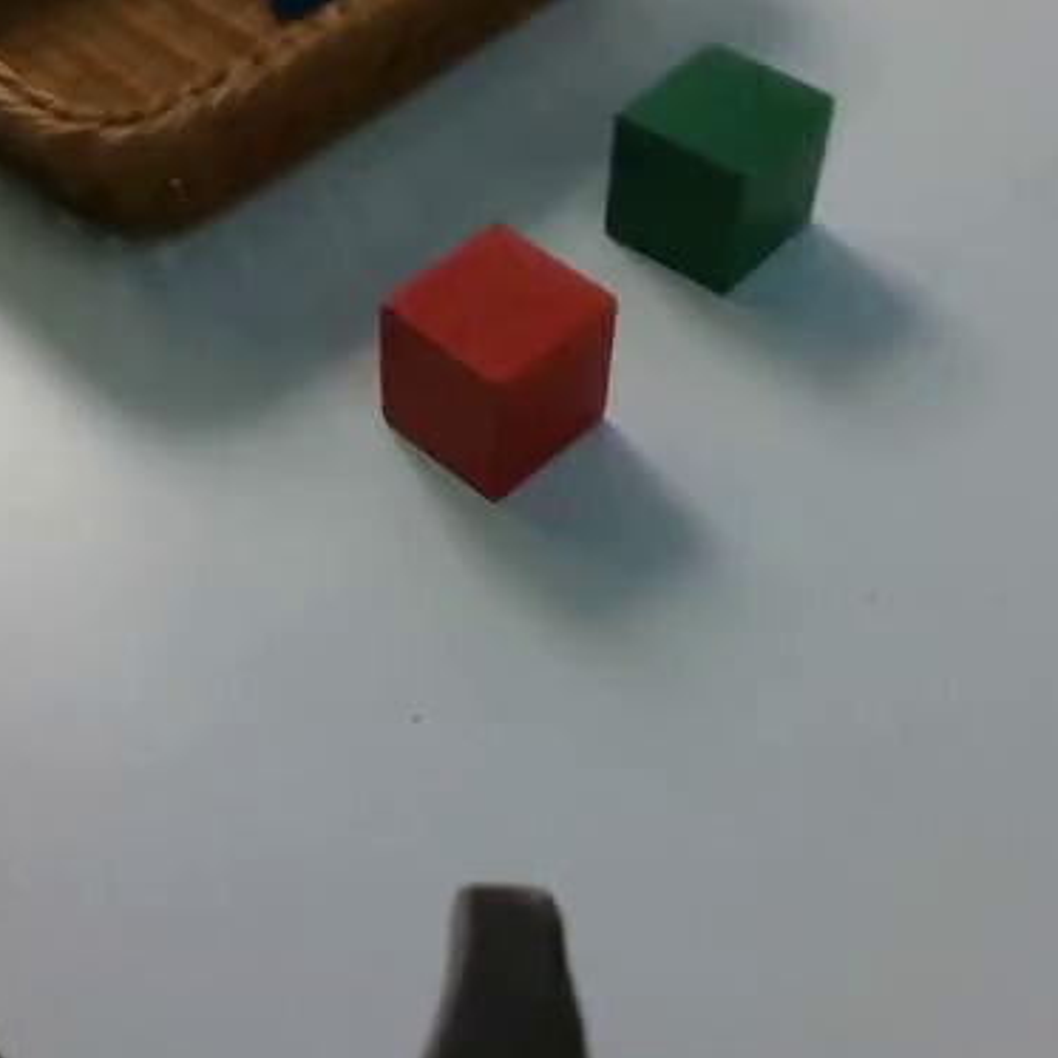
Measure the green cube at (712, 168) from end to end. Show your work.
Real size ≈ 6.7 cm
Edge pixels: (668, 265), (760, 67)
Size in pixels = √((760 − 668)² + (265 − 67)²) = 218 px
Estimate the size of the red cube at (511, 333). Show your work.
Real size ≈ 6.8 cm
Edge pixels: (426, 453), (561, 264)
Size in pixels = √((561 − 426)² + (453 − 264)²) = 232 px
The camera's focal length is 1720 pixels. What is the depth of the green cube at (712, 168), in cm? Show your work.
Distance = focal length × real size / size in pixels = 1720 × 6.7 / 218 = 52.9 cm
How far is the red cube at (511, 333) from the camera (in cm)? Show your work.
Distance = focal length × real size / size in pixels = 1720 × 6.8 / 232 = 50.4 cm
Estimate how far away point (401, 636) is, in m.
0.478
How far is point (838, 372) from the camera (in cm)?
53.5
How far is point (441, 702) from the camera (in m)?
0.464
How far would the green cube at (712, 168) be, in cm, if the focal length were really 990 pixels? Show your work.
Distance = focal length × real size / size in pixels = 990 × 6.7 / 218 = 30.4 cm
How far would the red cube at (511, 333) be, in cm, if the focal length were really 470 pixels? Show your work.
Distance = focal length × real size / size in pixels = 470 × 6.8 / 232 = 13.8 cm
